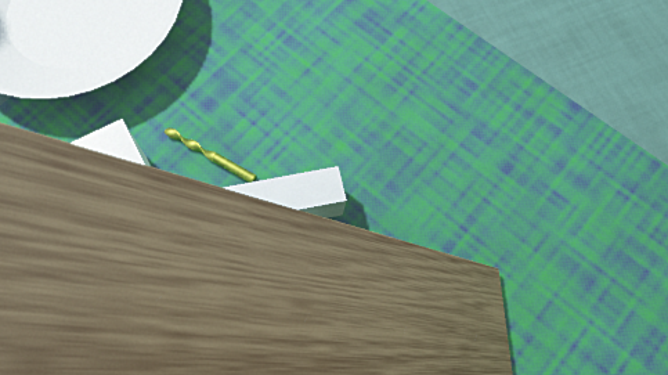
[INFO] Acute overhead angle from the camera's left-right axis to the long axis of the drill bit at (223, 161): 30 deg
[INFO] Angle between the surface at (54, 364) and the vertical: 47 deg
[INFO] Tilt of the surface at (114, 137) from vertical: 90 deg
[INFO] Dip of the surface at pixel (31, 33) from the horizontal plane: 0 deg
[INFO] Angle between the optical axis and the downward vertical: 21 deg
